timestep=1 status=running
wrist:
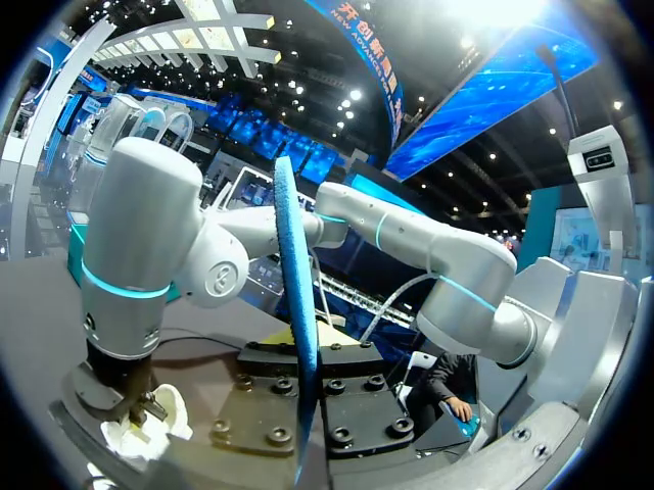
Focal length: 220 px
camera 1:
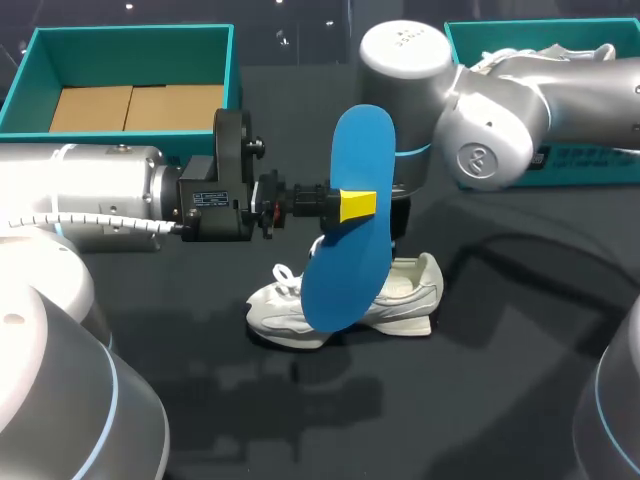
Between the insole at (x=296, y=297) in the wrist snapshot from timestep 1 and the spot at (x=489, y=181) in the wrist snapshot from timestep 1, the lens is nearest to the insole at (x=296, y=297) in the wrist snapshot from timestep 1.
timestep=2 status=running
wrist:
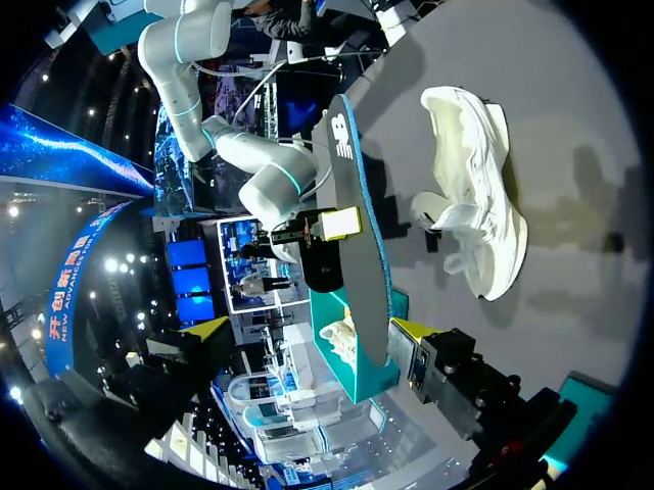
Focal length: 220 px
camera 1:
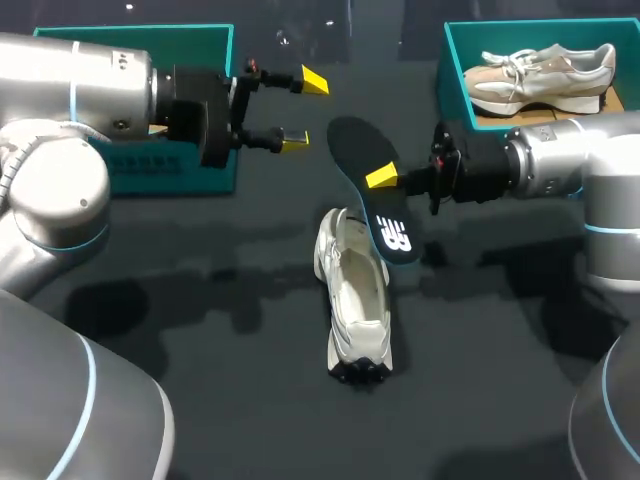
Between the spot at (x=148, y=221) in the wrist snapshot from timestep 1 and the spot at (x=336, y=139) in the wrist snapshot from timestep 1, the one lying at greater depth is the spot at (x=336, y=139) in the wrist snapshot from timestep 1.
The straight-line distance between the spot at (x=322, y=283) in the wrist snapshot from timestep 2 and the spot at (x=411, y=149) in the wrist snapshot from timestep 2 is 1.1 ft.
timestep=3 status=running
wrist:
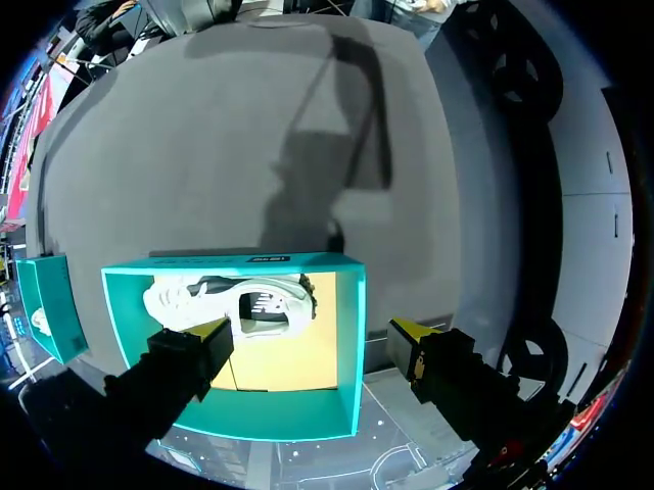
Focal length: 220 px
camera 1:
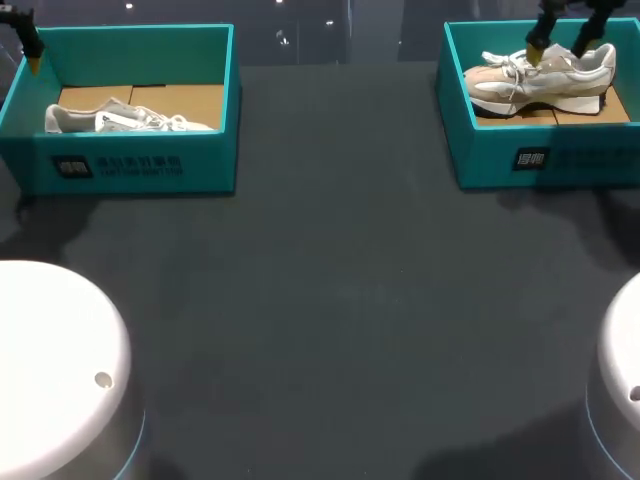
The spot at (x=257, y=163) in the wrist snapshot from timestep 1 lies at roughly 20.8 ft from the camera.
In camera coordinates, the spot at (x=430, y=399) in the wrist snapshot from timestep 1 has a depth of 3.0 ft.
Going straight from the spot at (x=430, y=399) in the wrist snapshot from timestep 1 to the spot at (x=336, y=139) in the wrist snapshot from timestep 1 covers 23.2 ft.
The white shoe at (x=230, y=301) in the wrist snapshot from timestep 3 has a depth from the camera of 0.8 ft.
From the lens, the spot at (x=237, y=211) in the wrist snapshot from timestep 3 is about 1.1 ft away.
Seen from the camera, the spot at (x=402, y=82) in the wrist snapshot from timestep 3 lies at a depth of 1.2 ft.
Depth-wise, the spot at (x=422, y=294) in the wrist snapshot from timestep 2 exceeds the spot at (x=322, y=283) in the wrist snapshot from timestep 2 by 0.4 ft.
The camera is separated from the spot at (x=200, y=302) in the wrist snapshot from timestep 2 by 19.6 ft.
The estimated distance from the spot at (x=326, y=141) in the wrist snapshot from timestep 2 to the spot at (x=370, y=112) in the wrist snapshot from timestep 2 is 1.1 ft.
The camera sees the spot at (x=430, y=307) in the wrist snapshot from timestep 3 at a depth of 1.3 ft.
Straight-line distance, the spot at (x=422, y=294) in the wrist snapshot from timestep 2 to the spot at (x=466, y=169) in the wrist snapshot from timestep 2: 0.9 ft.
